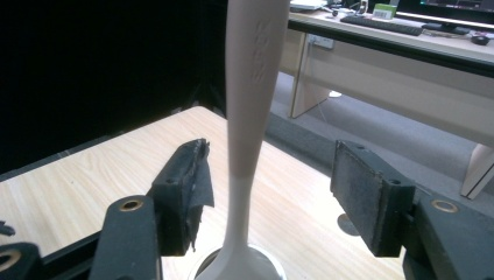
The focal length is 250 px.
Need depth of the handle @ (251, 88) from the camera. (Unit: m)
Roughly 0.111 m.
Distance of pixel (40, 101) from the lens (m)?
Somewhere near 0.894 m.
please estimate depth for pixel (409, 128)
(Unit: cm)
197.0 cm or so.
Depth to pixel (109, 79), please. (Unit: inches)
Roughly 41.6 in from the viewpoint.
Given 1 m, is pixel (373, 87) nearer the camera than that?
no
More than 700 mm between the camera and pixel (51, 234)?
no
